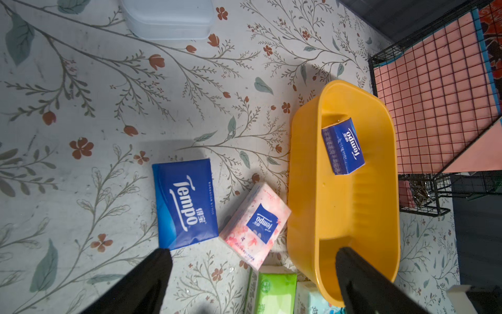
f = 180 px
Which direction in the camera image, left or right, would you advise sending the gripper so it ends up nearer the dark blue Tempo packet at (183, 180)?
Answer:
left
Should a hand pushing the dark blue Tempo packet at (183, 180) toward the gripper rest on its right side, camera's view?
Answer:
no
